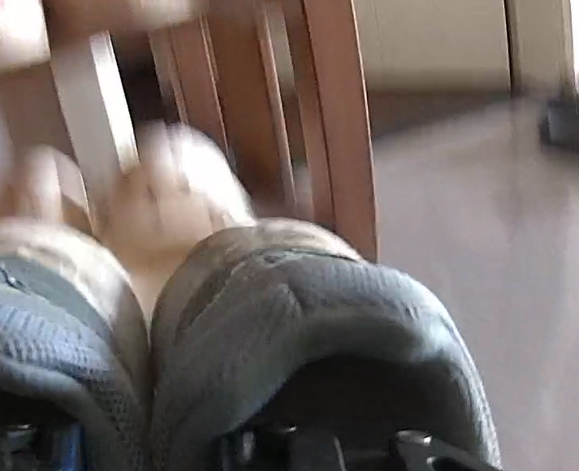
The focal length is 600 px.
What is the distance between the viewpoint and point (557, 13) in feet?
3.343

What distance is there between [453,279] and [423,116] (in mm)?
449

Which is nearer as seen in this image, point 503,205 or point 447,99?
point 503,205

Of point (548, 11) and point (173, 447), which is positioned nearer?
point (173, 447)

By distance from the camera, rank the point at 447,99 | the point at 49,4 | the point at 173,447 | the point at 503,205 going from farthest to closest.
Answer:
the point at 447,99 → the point at 503,205 → the point at 49,4 → the point at 173,447

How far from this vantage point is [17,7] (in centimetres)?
31.8

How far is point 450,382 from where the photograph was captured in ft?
0.344

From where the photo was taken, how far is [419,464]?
0.079m

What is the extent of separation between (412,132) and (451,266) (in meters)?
0.359

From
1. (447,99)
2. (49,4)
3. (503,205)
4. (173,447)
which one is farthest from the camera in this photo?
(447,99)

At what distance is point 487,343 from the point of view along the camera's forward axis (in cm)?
43.8

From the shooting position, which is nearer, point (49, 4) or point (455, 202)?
point (49, 4)

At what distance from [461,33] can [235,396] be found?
1168 millimetres

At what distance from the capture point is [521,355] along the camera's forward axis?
16.64 inches

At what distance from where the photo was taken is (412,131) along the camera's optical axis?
0.850 m

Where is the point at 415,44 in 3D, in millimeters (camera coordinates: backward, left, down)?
(-1171, -265, -381)

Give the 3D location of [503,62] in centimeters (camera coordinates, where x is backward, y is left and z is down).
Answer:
(-111.4, -43.2, -33.5)

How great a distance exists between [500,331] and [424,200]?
23.5cm

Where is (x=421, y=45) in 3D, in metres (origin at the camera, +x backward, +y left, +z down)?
(-1.167, -0.278, -0.376)

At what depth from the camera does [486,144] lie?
2.574ft

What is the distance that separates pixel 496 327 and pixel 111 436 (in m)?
0.409

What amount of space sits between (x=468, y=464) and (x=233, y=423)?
3.8 centimetres

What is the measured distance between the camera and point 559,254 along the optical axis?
534 millimetres
